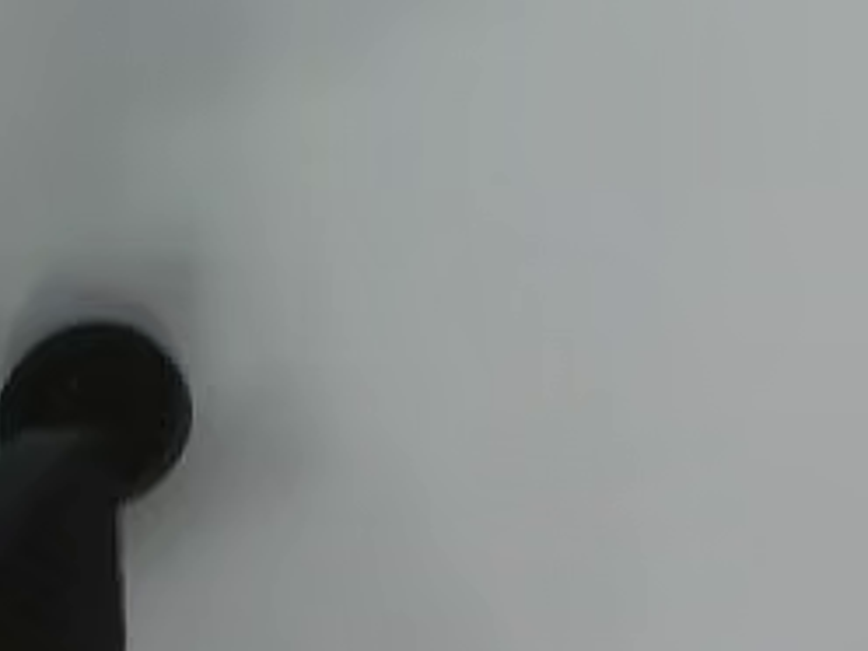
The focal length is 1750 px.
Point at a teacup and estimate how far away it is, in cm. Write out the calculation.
Pixel: (96, 390)
Endpoints: (20, 365), (186, 439)
Size in the image = sqrt((186 - 20)^2 + (439 - 365)^2) = 182 px
Actual size: about 4.9 cm
Depth = focal length * actual size / size in the image = 1750 * 4.9 / 182 = 47.1 cm
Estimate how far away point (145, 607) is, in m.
0.479
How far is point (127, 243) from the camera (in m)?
0.513
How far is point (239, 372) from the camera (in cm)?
50.0
